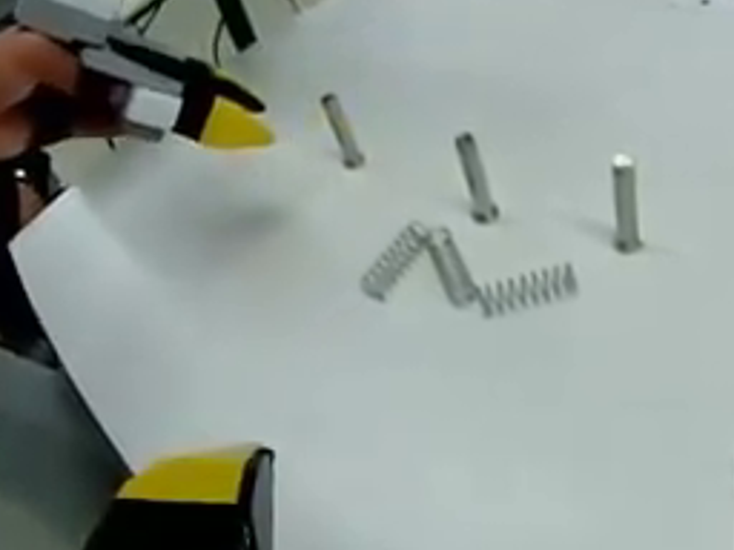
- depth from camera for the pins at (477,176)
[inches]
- I'd say 13.3 inches.
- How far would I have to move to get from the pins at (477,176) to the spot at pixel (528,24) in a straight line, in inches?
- roughly 10.8 inches
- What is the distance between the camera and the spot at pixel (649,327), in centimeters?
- 27.0 centimeters.
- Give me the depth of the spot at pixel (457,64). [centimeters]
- I'd say 50.8 centimeters.
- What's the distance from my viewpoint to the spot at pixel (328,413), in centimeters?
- That's 30.5 centimeters.
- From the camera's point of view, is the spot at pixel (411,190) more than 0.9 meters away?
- No
